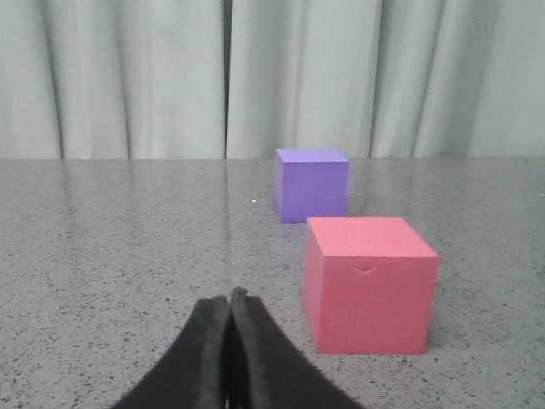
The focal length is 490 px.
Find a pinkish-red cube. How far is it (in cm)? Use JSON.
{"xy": [369, 266], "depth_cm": 25.4}
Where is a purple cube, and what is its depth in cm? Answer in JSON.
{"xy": [311, 176], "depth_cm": 44.9}
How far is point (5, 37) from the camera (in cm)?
64.8
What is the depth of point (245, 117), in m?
0.697
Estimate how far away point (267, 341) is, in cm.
9.4
